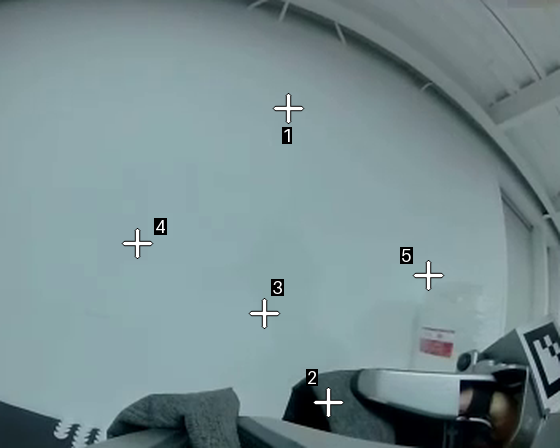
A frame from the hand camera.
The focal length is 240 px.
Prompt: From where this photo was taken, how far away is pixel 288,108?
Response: 107.6 centimetres

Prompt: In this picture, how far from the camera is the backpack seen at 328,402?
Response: 13.7 centimetres

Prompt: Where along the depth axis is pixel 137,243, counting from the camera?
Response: 66.5 centimetres

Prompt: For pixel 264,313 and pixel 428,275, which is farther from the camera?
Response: pixel 428,275

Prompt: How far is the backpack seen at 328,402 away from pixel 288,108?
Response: 112.8 centimetres

